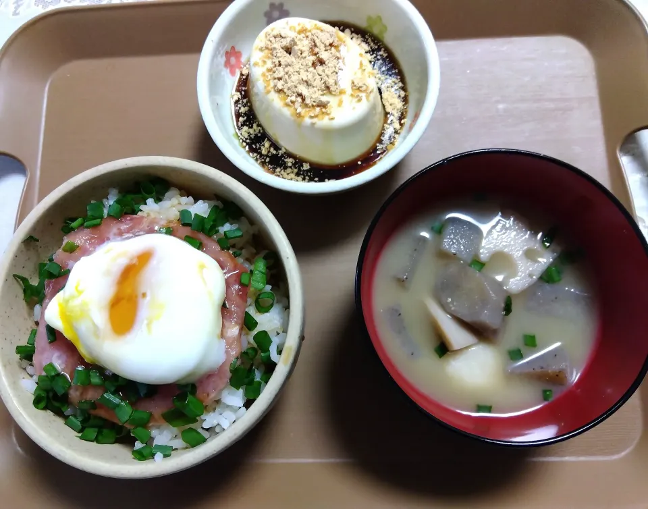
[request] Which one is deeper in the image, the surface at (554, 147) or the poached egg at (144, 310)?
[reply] surface at (554, 147)
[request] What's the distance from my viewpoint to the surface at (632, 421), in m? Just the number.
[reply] 0.353
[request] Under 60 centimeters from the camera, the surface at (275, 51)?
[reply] yes
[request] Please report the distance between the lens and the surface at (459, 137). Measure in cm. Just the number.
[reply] 38.9
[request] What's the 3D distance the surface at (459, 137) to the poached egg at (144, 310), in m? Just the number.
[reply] 0.184
